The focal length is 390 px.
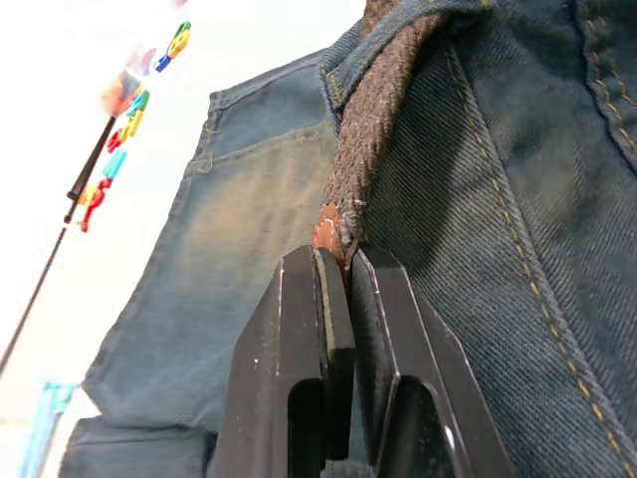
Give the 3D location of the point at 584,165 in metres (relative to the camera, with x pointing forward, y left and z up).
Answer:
(0.108, -0.076, 0.021)

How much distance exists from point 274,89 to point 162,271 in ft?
0.554

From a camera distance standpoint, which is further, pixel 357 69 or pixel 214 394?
pixel 214 394

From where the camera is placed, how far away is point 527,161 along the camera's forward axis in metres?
0.110

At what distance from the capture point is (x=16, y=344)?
477 mm

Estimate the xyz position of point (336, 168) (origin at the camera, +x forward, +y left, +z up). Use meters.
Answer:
(0.102, -0.006, 0.018)

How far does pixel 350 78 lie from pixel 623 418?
0.339 ft

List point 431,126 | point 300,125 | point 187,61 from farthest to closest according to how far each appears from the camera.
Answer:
point 187,61 > point 300,125 > point 431,126

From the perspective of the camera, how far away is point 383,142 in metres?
0.096

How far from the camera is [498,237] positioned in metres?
0.102

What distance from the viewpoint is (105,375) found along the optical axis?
274 mm

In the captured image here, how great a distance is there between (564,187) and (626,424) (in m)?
0.059

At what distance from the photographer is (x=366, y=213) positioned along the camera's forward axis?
0.101 meters

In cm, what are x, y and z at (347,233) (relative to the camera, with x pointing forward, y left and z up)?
(8.7, -0.7, 0.1)

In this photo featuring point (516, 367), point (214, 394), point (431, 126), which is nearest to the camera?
point (516, 367)

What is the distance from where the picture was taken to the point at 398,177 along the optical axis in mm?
109

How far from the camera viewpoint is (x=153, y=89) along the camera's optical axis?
1.972ft

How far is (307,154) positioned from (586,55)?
0.498ft

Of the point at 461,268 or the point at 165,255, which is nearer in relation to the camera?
the point at 461,268

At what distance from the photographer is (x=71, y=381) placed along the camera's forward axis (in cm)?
32.3

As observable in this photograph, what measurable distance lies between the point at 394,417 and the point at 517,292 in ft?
0.170

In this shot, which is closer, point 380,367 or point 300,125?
point 380,367

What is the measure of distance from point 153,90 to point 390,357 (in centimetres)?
64.6
